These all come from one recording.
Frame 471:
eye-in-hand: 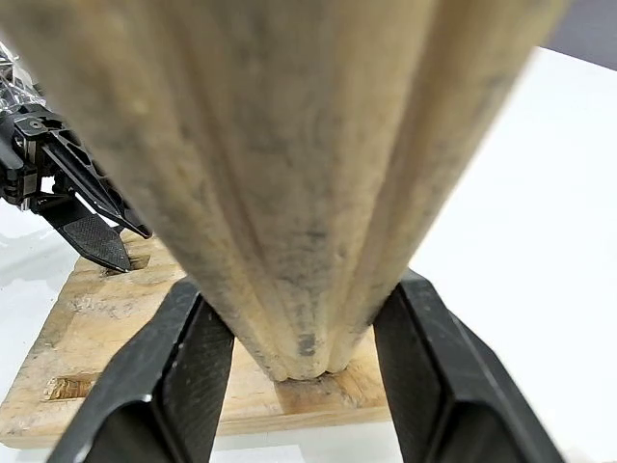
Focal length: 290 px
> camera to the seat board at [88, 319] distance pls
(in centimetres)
19.6 cm.
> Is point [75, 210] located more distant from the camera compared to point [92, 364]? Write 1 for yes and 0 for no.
1
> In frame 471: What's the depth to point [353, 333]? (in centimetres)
8.1 cm.
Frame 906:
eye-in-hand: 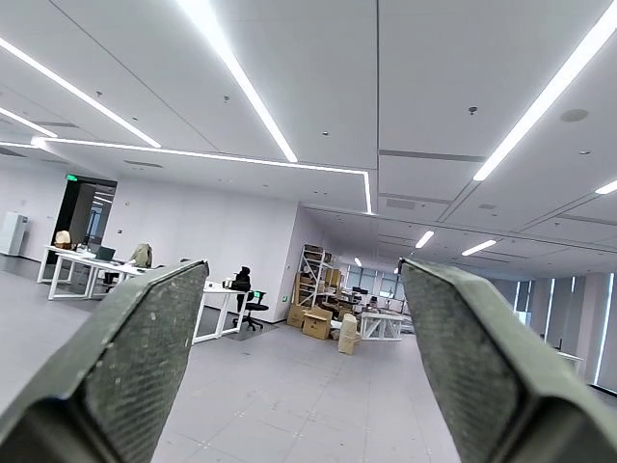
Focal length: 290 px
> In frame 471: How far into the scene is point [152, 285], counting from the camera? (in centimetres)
20.6 cm.
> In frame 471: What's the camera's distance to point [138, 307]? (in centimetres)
19.4 cm.
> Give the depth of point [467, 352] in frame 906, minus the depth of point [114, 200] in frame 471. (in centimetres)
-11.5 cm.
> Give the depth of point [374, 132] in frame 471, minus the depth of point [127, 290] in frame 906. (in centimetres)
-3.2 cm.
